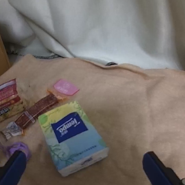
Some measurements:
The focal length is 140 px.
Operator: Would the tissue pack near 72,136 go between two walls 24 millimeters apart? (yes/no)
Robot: no
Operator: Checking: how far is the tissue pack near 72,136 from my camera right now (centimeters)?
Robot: About 13 centimeters.
